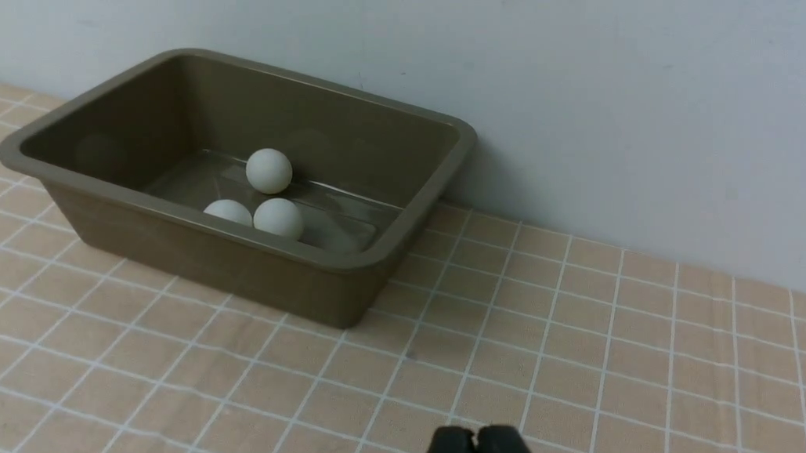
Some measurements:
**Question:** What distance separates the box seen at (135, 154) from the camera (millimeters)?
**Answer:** 621

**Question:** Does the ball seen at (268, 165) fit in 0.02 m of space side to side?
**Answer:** No.

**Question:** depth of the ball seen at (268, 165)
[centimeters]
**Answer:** 62.6

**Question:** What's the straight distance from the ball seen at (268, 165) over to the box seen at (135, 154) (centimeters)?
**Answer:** 11.4

